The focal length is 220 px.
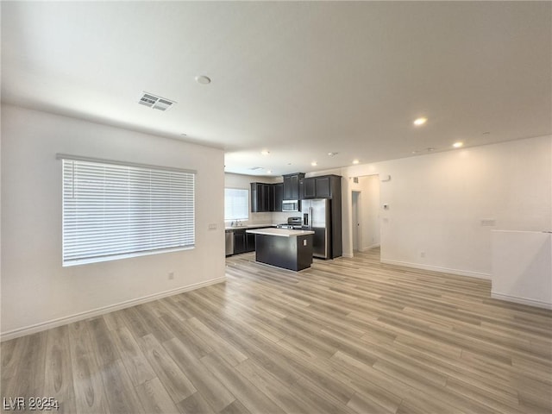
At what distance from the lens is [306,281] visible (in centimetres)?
442

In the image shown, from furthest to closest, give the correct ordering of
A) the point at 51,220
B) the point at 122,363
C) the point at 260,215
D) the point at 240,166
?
the point at 260,215, the point at 240,166, the point at 51,220, the point at 122,363

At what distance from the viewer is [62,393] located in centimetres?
175

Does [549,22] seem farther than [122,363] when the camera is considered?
No

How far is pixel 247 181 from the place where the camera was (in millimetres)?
8086

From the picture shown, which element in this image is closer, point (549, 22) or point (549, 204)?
point (549, 22)

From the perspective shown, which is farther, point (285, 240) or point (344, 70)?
point (285, 240)

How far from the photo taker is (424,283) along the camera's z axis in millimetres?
4250

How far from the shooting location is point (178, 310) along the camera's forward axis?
3205mm

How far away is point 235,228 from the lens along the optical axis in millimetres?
7020

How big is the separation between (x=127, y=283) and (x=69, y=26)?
314cm

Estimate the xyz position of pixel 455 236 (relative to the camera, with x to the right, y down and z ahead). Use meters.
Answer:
(3.97, 0.66, 4.81)

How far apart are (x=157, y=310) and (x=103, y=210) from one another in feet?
5.45

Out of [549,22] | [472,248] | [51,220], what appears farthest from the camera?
[472,248]

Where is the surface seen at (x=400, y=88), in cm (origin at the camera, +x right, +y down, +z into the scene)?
(128, -122, 224)

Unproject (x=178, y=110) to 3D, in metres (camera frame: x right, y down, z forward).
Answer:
(-1.21, -1.20, 2.72)

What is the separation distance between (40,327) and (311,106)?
168 inches

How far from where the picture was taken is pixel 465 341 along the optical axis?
2385 mm

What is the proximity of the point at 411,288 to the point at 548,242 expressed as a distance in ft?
6.36

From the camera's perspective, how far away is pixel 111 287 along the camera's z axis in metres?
3.18

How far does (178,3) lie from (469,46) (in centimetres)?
210

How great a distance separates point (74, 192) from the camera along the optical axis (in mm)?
2953

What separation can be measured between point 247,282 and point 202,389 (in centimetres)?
260
